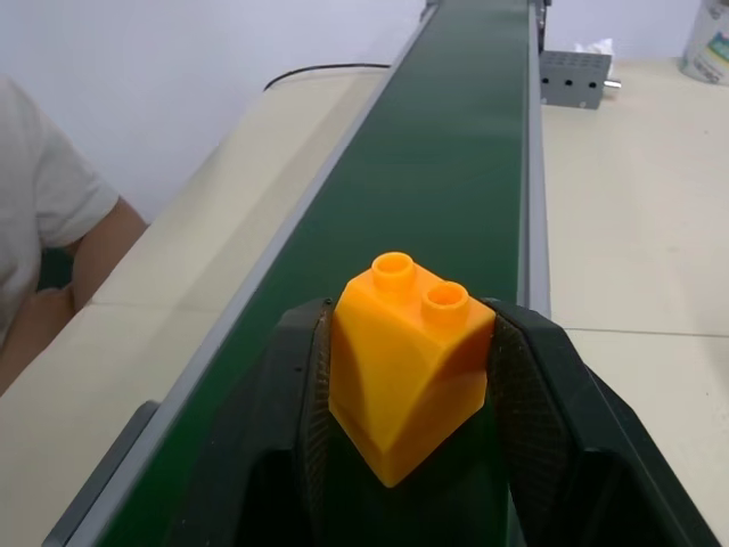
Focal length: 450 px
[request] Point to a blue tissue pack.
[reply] No blue tissue pack visible
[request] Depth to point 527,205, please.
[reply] 6 inches
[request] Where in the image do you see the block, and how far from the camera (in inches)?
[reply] 407,362, 3 inches
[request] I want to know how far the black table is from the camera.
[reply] Not visible
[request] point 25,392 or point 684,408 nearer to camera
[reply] Point 684,408
